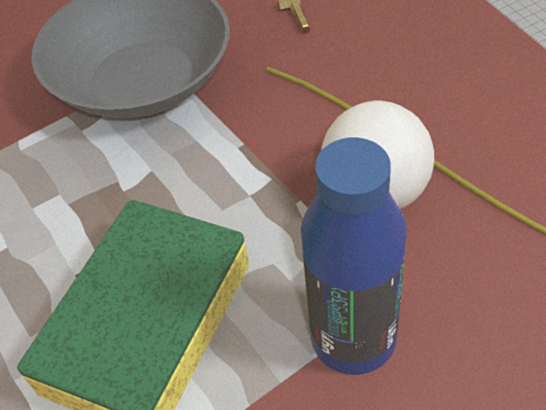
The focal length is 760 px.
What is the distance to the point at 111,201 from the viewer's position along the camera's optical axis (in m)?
0.485

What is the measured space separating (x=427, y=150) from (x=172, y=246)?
0.153 m

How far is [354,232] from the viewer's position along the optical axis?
1.014 ft

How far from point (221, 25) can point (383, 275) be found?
270 millimetres

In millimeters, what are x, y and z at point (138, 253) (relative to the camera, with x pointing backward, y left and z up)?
(-419, 73, -27)

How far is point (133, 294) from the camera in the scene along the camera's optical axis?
0.403 meters

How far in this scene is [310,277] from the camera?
343mm

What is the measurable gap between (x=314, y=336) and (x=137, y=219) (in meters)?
0.123

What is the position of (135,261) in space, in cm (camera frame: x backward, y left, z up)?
(-41.6, 7.4, -3.1)

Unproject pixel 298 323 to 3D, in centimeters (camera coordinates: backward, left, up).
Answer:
(-41.9, -1.4, -6.6)

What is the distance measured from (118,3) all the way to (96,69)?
0.177 feet

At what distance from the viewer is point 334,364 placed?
395mm

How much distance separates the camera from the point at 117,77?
55.1cm

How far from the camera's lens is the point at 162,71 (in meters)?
0.551

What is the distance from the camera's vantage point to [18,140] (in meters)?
0.526

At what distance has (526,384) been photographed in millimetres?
387
